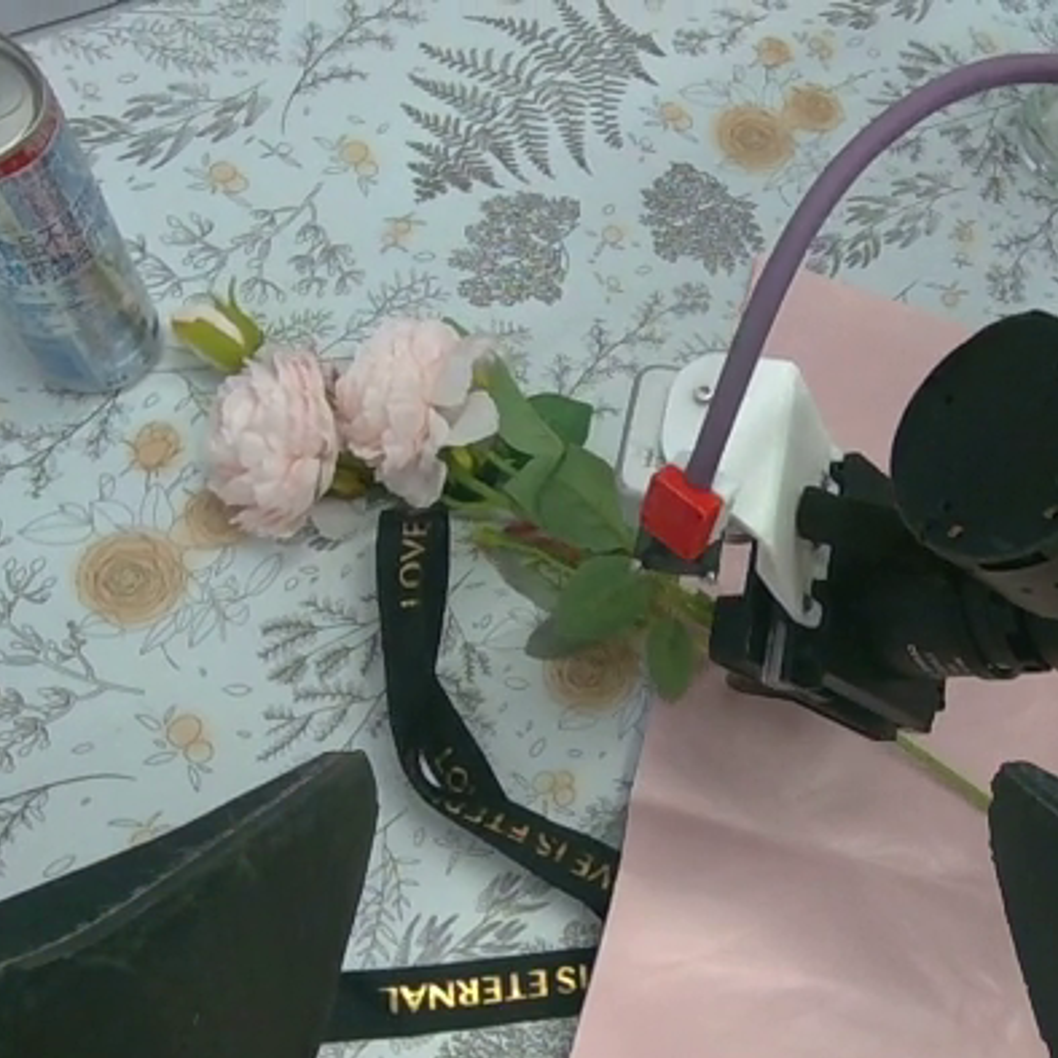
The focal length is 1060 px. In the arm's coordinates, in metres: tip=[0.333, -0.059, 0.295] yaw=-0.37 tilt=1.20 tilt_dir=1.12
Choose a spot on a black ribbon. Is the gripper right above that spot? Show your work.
Black ribbon: at (498, 992)
Where the gripper would land: (531, 912)
Gap right in the image ≈ -0.011 m
Gap up in the image ≈ -0.030 m
Image right, in the arm's axes = (cos(yaw), sin(yaw)) = (cos(-0.37), sin(-0.37)) = (0.932, -0.362)
Image up, in the arm's axes = (-sin(yaw), cos(yaw)) = (0.362, 0.932)
Move = gap right × image right + gap up × image up = -0.011 × (0.932, -0.362) + (-0.030) × (0.362, 0.932) = (-0.021, -0.024) m
New position = tip + move = (0.333, -0.059) + (-0.021, -0.024) = (0.312, -0.083) m
Distance to move = √((-0.021)² + (-0.024)²) = 0.032 m
Lined up (within 0.02 m)? 0.032 ≥ 0.02, so no
